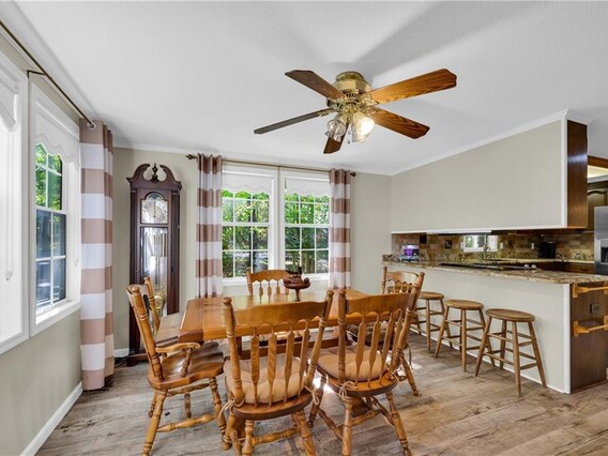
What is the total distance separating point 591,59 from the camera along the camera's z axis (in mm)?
1821

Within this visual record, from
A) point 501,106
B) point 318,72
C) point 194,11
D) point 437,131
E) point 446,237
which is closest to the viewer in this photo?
point 194,11

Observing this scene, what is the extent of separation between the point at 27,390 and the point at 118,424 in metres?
0.64

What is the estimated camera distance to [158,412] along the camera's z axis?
1760 millimetres

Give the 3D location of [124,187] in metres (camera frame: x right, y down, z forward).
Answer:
(-2.04, -0.46, 3.38)

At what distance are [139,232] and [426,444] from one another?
3.14 metres

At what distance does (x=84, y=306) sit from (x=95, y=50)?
2014 mm

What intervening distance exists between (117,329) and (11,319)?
5.91 feet

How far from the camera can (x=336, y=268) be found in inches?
168

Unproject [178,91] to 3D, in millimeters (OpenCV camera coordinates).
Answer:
(-957, -1039, 2259)

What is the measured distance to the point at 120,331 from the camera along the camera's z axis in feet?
11.0

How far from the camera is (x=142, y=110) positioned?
2.59 metres

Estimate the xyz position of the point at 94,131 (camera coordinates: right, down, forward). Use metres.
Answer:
(-1.88, -0.87, 2.67)

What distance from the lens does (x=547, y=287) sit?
2640mm

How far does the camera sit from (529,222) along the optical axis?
2864mm

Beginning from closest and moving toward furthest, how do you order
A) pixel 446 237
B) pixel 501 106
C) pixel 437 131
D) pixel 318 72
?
pixel 318 72 → pixel 501 106 → pixel 437 131 → pixel 446 237

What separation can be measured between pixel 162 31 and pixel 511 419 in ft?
11.1

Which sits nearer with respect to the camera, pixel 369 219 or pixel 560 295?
pixel 560 295

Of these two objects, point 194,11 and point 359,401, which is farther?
point 359,401

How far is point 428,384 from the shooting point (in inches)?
105

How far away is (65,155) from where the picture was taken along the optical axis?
2.37m

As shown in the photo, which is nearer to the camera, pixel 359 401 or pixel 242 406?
pixel 242 406

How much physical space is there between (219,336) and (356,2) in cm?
188
